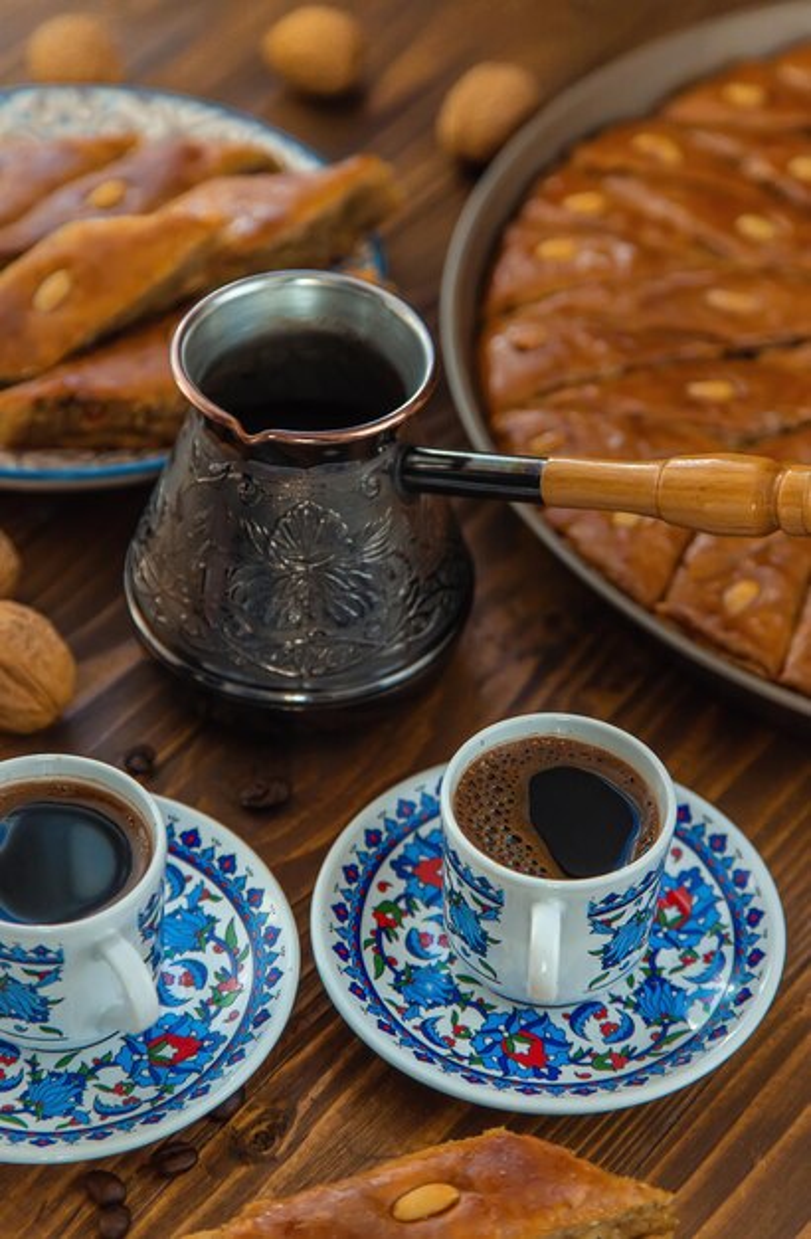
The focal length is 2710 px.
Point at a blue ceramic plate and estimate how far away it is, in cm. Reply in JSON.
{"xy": [523, 1040], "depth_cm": 67.2}
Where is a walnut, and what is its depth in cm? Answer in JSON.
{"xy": [485, 109], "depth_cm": 96.5}
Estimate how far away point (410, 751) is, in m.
0.77
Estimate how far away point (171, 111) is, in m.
0.95
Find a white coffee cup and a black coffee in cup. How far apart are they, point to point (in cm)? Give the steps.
White coffee cup: pixel (544, 909), depth: about 64.9 cm
Black coffee in cup: pixel (556, 808), depth: about 67.3 cm
Offset in the image plane: about 2.3 cm
Depth offset = 67.3 - 64.9 = 2.4 cm
Distance = sqrt(offset in the image plane^2 + depth offset^2) = sqrt(2.3^2 + 2.4^2) = 3.3 cm
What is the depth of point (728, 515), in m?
0.69
